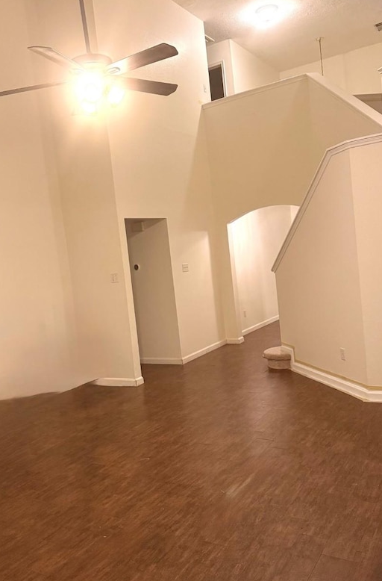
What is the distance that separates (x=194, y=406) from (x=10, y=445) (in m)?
1.83

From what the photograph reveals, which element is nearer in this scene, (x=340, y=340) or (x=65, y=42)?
(x=340, y=340)

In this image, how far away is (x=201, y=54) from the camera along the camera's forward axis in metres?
7.82

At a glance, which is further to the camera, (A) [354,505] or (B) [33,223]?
(B) [33,223]

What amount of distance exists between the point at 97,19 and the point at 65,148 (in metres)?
1.58

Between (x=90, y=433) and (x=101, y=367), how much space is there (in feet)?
6.00

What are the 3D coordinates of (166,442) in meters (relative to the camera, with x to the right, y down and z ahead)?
(-0.22, 1.32, 4.12)

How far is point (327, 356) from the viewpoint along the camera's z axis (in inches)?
198

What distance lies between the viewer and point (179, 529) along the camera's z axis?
2786 mm

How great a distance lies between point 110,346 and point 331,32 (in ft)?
24.7

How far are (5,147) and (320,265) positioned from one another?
3.84 metres

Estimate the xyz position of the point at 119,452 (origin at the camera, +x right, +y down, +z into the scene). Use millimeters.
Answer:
(-604, 1371, 4026)

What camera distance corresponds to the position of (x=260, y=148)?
722 centimetres

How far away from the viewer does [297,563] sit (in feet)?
7.78

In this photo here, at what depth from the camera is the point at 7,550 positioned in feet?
9.17

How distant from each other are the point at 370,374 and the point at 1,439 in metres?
3.60

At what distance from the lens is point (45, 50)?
3304mm

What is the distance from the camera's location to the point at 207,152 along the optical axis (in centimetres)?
776

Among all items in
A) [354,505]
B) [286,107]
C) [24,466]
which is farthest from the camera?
[286,107]

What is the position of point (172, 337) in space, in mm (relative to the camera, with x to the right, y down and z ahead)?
(-267, 684, 6960)

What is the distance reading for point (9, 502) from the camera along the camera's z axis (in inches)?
133

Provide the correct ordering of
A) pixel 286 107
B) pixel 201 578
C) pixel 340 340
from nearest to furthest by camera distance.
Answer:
pixel 201 578
pixel 340 340
pixel 286 107

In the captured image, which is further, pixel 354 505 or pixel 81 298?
pixel 81 298
